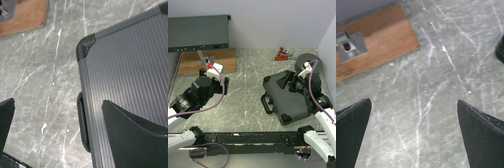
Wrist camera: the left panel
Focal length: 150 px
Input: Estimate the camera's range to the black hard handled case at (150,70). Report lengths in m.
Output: 0.249 meters
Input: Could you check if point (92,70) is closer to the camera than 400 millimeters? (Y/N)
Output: Y
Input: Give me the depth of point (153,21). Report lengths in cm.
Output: 26.0 centimeters
